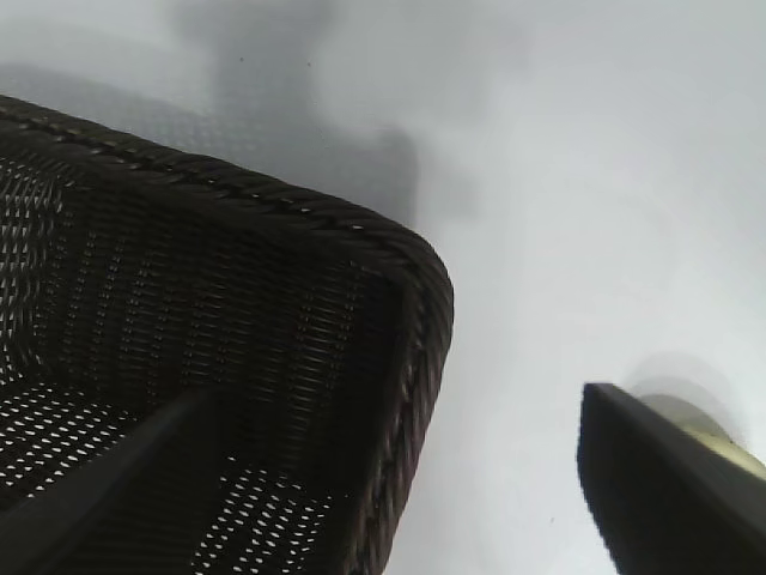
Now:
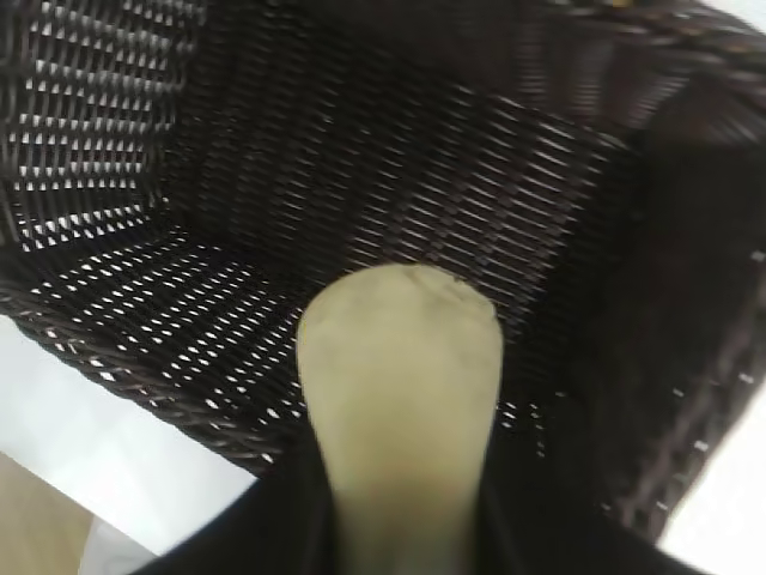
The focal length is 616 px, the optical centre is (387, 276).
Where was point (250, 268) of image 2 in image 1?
[108, 408]
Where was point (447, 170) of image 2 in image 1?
[256, 306]
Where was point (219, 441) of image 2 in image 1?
out of view
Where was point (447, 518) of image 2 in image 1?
moved
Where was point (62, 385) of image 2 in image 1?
out of view
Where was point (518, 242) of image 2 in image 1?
[318, 358]
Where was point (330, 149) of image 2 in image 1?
[165, 299]
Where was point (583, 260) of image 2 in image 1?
[367, 367]
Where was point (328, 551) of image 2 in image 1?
on the gripper
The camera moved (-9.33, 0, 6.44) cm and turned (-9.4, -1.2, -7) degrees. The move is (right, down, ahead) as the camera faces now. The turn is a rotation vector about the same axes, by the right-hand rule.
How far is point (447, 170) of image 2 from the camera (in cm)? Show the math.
Same point in image 1: (256, 306)
Lens distortion: small
With the camera's turn undone = (256, 306) rotated by (9.4, 1.2, 7) degrees = (272, 189)
Disparity in x = 272 - 447 = -175 px
Pixels from centre = 272 - 387 = -115 px
Depth = (focal length × move right - pixels from centre × move ahead) / disparity = (616 × (-9.33) - (-115) × 6.44) / (-175) = (-5747.28 - (-740.6)) / (-175) = -5006.68 / (-175) = 28.6 cm
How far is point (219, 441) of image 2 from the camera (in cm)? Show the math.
Same point in image 1: out of view, so can't triangulate
Estimated depth ≈ 23.2 cm
